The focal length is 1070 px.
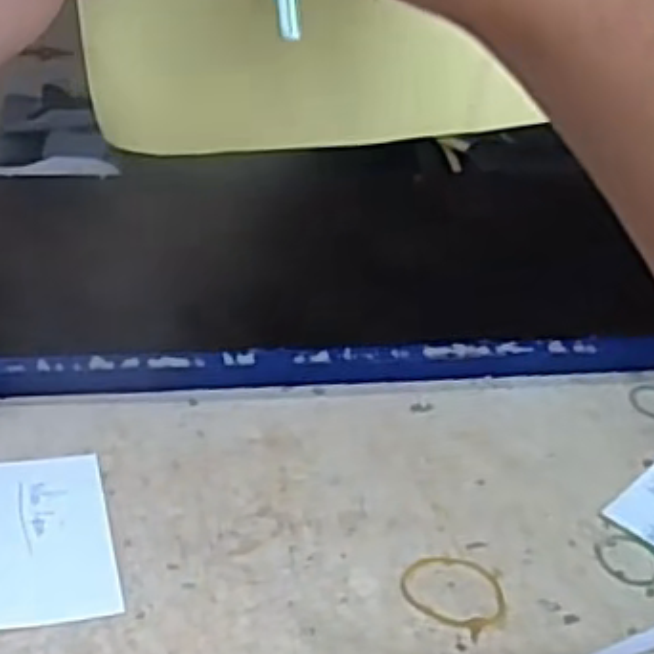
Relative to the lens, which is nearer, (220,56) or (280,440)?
(220,56)

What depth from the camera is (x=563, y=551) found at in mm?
485

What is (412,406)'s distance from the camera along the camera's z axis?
0.559 metres

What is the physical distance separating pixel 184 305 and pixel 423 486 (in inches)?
44.96

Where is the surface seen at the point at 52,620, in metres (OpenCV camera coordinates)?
(-0.106, 0.112, 0.415)

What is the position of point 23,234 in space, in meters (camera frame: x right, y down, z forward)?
(-0.443, -0.135, 1.535)

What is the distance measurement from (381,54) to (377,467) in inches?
7.72

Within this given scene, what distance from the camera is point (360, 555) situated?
466mm

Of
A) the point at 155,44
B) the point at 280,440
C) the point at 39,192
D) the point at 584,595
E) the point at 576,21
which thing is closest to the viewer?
the point at 576,21

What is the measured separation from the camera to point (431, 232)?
1.583 m

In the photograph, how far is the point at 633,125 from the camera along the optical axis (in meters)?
0.283

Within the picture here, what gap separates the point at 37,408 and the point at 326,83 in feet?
0.713

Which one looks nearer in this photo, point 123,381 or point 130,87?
point 130,87

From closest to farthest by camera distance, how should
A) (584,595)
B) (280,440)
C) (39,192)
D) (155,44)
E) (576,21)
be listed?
(576,21) < (155,44) < (584,595) < (280,440) < (39,192)

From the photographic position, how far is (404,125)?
45.5 cm

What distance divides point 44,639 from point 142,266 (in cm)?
121.9

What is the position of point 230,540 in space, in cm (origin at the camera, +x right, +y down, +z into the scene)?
(-4.2, 9.1, 46.4)

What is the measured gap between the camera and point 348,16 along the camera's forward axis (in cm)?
42.1

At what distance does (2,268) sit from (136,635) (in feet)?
3.942

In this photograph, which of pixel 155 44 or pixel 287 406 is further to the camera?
pixel 287 406

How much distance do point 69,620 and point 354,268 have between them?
4.021 feet

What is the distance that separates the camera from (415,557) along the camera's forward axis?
46.9cm

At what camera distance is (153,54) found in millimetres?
422
